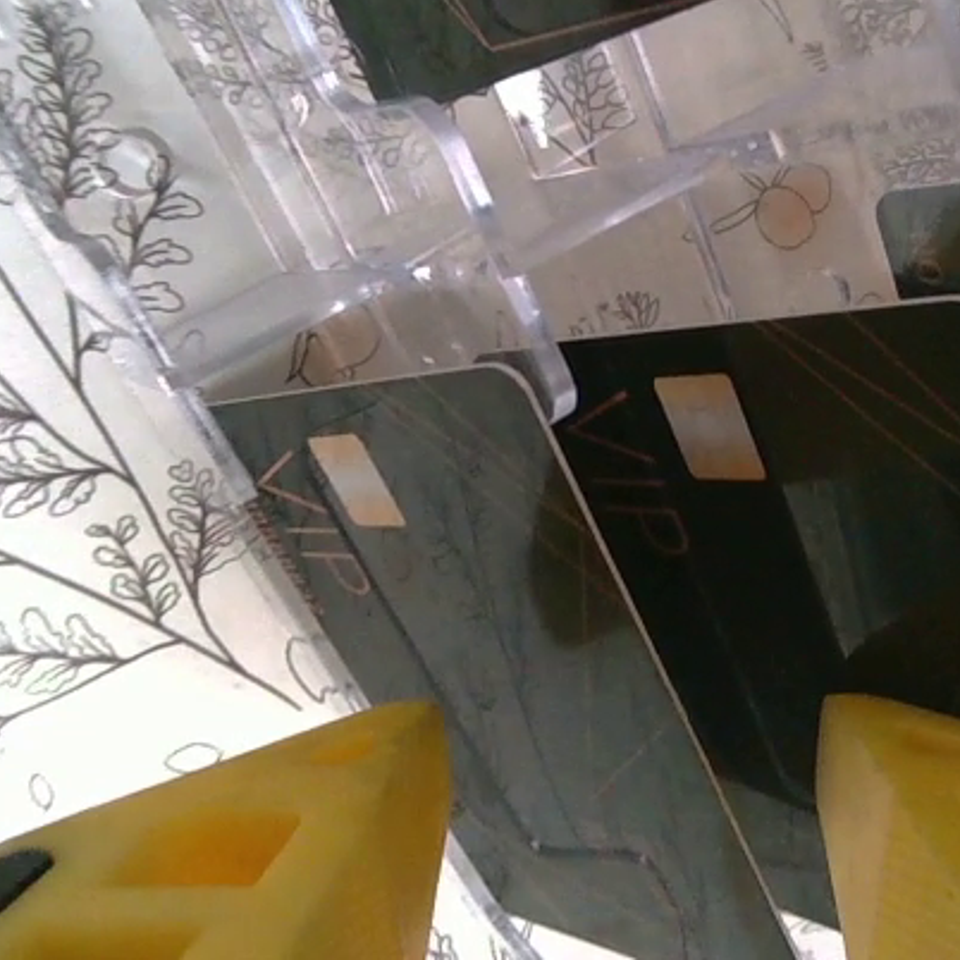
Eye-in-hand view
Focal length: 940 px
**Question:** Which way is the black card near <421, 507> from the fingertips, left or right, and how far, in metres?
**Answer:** 0.022 meters left

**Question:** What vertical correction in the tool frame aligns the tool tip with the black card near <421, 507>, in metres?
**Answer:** 0.020 meters up

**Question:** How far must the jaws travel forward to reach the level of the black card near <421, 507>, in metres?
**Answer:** 0.013 meters

